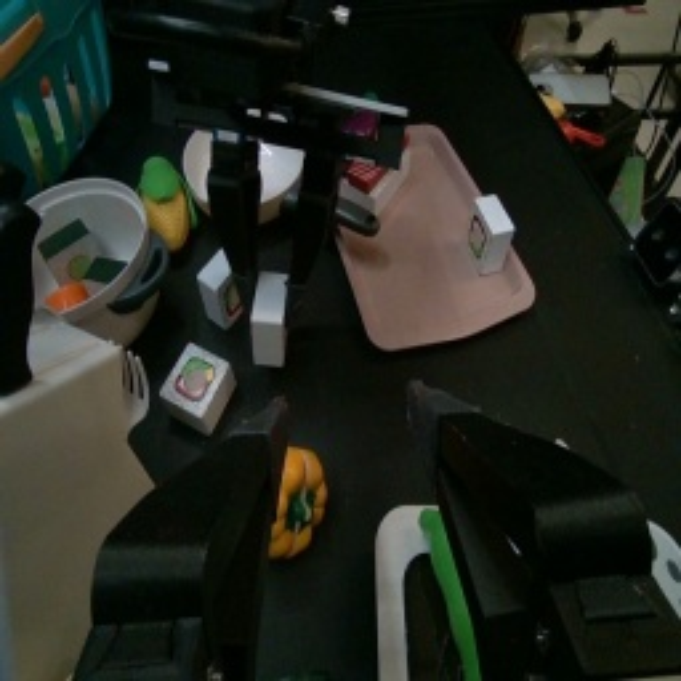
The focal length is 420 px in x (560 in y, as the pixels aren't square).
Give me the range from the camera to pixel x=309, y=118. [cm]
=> ~20.8 centimetres.
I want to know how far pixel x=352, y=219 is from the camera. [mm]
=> ~388 millimetres.
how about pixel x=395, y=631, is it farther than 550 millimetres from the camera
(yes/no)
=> No.
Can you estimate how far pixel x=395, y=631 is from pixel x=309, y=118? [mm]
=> ~230 millimetres.
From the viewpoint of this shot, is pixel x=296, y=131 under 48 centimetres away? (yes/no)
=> Yes.
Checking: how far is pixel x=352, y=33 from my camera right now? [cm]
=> ~64.1 centimetres.
